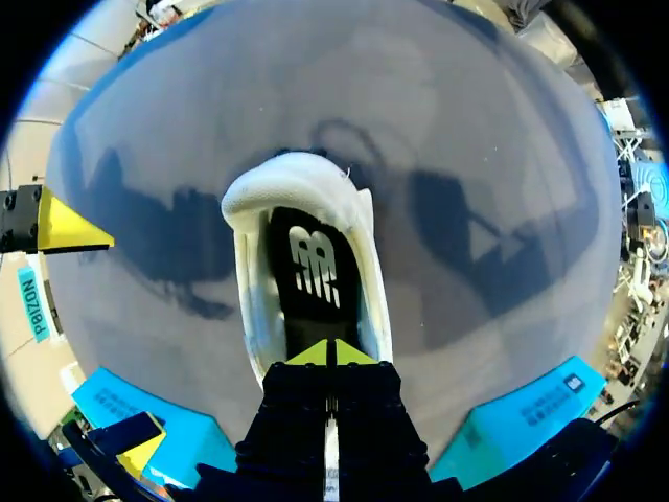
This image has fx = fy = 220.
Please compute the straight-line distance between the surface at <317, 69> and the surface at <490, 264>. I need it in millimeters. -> Roughly 261 millimeters in a straight line.
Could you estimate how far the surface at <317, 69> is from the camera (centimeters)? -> About 15.4 centimeters from the camera.
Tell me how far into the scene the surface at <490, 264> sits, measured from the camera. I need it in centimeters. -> The depth is 18.9 centimeters.
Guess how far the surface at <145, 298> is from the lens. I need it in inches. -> The surface at <145, 298> sits about 7.9 inches away.
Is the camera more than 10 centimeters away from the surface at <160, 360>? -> Yes.
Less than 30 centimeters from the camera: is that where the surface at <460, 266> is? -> Yes.
